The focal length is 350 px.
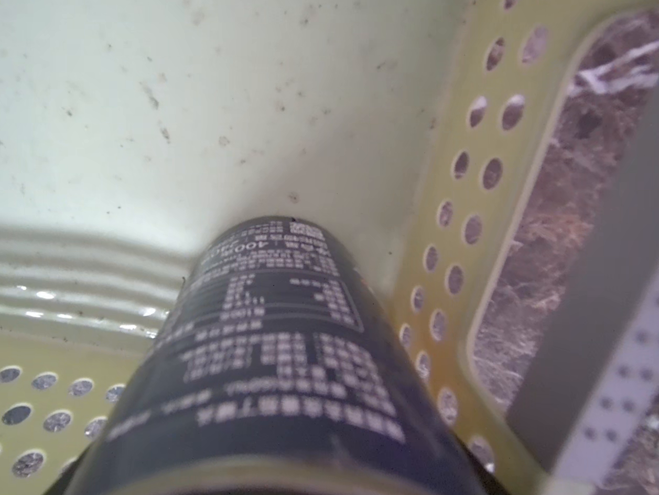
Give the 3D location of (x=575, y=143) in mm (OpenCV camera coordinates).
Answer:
(87, -36, 146)

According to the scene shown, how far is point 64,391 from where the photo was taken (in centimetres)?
12.4

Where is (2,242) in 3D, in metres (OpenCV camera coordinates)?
(-0.137, -0.002, 0.124)

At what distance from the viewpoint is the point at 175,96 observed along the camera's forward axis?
0.385 feet

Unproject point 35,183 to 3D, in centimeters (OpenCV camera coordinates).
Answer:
(-11.6, -2.3, 11.9)

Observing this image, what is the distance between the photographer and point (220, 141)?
0.125m

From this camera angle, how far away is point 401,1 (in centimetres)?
12.0

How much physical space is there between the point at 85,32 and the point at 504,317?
19.3cm

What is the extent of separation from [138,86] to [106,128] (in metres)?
0.019

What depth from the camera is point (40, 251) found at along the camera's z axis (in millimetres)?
128

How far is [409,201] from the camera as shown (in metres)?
0.144

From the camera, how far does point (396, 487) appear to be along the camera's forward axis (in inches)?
1.94

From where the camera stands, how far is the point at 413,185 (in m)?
0.141

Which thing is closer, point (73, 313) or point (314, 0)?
point (314, 0)

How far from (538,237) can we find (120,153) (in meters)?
0.165

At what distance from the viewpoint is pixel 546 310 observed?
16.8cm

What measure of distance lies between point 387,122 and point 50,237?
14.0 cm

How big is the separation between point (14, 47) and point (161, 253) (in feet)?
0.281

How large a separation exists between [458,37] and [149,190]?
121 millimetres

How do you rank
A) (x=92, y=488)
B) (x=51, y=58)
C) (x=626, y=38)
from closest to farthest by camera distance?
(x=92, y=488) → (x=51, y=58) → (x=626, y=38)

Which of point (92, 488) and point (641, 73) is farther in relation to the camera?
point (641, 73)

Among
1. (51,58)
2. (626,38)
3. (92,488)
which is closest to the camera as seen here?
(92,488)
